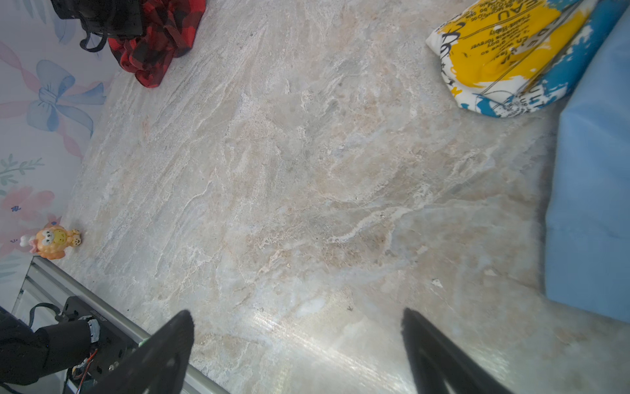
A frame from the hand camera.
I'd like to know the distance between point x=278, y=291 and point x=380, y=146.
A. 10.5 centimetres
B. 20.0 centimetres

B

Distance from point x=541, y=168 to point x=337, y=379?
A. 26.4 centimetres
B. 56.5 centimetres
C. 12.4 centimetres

A

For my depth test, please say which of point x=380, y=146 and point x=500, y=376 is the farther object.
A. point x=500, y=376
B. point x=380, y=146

B

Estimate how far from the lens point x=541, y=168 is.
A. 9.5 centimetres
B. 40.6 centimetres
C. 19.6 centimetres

C

